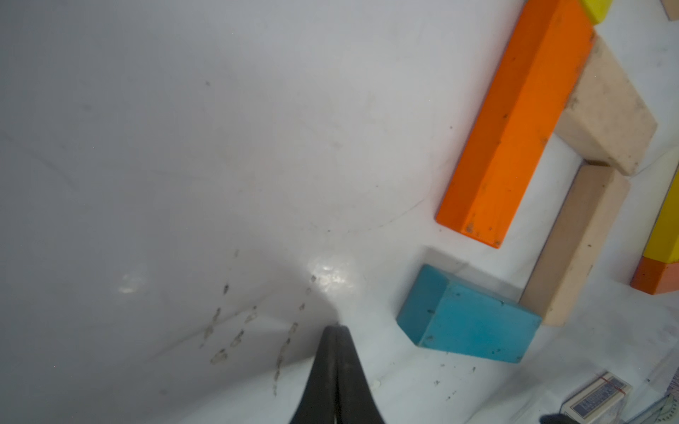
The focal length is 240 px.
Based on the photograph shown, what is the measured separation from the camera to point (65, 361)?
0.064m

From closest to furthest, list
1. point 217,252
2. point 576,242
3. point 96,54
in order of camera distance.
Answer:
point 96,54 → point 217,252 → point 576,242

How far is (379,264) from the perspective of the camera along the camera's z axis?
0.317ft

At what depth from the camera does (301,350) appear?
9.3cm

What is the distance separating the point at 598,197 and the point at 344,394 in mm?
162

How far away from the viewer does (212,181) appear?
2.61 inches

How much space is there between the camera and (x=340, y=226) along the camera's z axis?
8.5 centimetres

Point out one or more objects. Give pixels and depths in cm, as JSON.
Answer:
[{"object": "teal block", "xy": [474, 323], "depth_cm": 10.7}]

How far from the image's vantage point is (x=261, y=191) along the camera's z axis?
7.2 cm

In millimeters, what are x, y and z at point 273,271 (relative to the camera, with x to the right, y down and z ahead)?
(-21, 21, 80)

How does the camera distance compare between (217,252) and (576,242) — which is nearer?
(217,252)

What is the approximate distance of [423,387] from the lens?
130mm

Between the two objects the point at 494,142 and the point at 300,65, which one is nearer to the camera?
the point at 300,65

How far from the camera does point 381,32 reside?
7.3 centimetres

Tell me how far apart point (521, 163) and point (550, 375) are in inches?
8.25

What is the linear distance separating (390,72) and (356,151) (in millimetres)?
26

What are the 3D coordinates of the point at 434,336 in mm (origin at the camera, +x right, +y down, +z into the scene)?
(41, 51, 99)

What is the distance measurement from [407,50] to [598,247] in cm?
15.8
